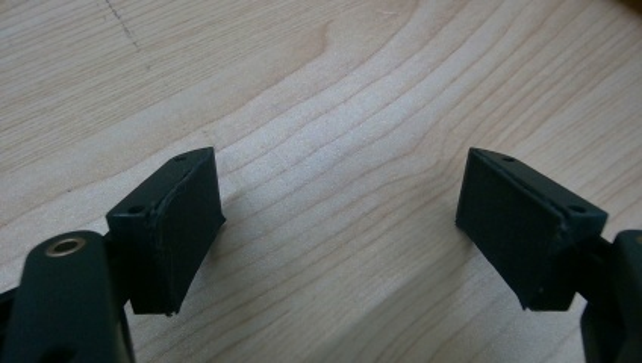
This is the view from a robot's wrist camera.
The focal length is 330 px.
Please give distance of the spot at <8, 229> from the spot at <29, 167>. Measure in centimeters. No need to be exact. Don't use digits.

Two centimetres

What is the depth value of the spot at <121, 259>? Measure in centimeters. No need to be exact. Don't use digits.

Six centimetres

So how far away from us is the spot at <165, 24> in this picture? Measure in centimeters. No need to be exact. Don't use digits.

Fourteen centimetres

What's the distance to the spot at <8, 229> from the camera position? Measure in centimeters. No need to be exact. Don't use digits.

Ten centimetres

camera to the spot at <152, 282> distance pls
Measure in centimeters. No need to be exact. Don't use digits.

Seven centimetres

